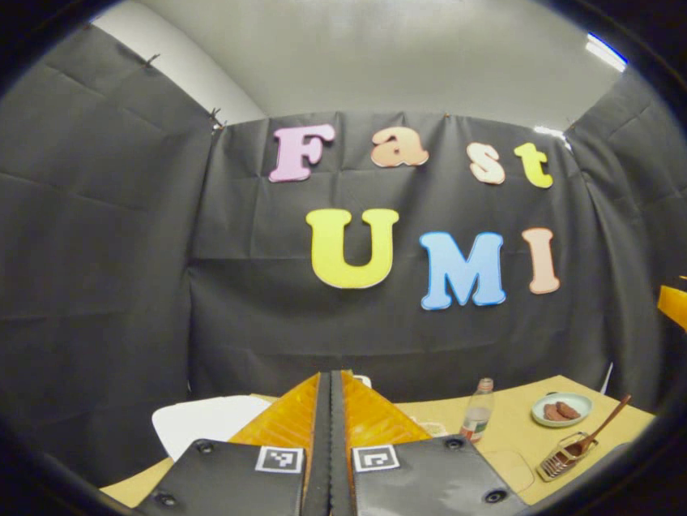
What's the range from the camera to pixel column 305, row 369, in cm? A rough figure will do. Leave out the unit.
86
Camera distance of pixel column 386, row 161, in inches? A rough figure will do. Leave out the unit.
39
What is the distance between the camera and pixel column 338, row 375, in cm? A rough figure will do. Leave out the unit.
13
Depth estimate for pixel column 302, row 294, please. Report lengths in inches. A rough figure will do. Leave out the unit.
36
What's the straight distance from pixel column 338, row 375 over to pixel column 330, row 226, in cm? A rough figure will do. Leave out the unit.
84
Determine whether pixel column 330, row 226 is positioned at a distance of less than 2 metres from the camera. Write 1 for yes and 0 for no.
1
